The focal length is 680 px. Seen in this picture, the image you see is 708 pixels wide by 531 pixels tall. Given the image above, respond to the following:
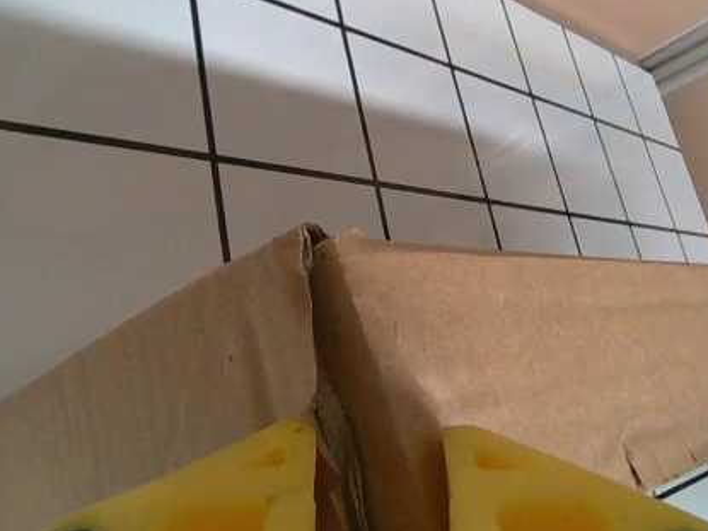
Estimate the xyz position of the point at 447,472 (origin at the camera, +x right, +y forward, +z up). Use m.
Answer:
(0.011, 0.079, -0.024)

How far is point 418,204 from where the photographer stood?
0.379 metres

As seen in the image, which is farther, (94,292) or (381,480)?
(94,292)

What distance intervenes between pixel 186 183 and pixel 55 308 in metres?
0.076

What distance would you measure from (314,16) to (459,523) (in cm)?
34.6

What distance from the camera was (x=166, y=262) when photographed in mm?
262

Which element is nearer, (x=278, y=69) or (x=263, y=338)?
(x=263, y=338)

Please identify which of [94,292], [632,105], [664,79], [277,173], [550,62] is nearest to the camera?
[94,292]

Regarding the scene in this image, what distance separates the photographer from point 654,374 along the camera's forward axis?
0.501ft

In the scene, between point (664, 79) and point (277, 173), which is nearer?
point (277, 173)

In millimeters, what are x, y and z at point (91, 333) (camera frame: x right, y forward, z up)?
(-90, 235, -23)

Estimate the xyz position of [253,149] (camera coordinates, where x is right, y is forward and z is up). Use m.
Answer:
(-0.046, 0.309, 0.054)

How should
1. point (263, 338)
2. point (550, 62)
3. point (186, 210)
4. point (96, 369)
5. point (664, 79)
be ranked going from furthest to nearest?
point (664, 79), point (550, 62), point (186, 210), point (96, 369), point (263, 338)

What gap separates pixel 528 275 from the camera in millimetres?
130

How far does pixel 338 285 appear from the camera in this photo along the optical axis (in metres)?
0.098

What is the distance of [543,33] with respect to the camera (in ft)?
1.891

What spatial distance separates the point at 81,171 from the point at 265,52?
0.412ft

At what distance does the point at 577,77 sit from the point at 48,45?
472 mm

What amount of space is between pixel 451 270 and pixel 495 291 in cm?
1.1

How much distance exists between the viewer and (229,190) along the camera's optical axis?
29.3 cm

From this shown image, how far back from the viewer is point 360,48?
38.9 centimetres

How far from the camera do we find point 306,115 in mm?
340

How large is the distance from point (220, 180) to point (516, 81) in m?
0.303
